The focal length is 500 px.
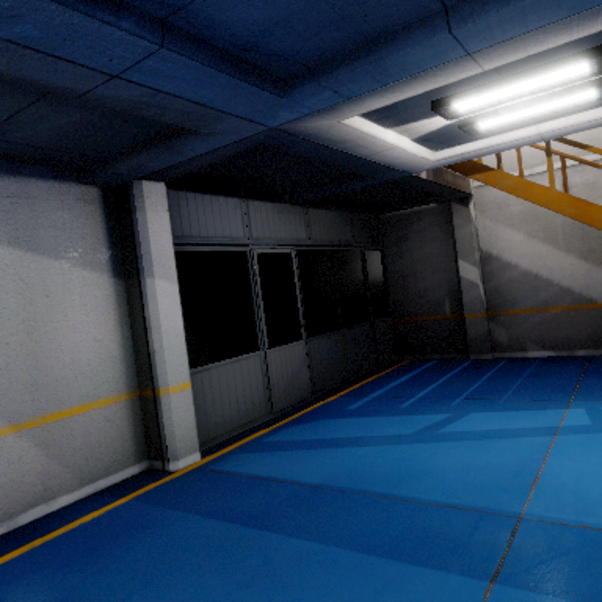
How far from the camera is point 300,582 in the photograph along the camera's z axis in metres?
3.67

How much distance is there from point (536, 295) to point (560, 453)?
6.50 metres

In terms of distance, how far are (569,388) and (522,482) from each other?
4.11 m

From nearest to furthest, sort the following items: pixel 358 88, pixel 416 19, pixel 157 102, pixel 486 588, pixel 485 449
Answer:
pixel 486 588, pixel 416 19, pixel 157 102, pixel 358 88, pixel 485 449

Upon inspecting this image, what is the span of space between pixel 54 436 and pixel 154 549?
202 centimetres

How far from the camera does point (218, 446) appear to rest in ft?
24.0

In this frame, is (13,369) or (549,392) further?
(549,392)

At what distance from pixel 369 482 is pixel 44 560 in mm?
3240

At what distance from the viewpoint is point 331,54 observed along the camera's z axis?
406cm

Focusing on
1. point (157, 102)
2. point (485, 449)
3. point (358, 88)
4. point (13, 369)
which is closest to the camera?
point (157, 102)

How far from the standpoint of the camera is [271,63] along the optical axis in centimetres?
405

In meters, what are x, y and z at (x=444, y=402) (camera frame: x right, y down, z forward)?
(2.32, 1.67, 8.47)

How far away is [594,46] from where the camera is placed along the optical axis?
187 inches

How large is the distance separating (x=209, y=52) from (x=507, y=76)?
3.13 metres

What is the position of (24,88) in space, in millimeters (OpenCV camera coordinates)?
(-2183, -1666, 3787)

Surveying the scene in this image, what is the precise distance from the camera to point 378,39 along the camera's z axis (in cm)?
391

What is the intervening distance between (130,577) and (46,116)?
13.2ft

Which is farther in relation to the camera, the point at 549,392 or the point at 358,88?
the point at 549,392

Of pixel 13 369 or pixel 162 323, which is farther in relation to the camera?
pixel 162 323

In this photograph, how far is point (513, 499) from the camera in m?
4.71

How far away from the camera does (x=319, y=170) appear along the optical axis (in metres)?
7.95

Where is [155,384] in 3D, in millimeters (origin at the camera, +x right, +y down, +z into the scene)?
(-1915, 1097, 6404)

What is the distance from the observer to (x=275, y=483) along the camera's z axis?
5635mm
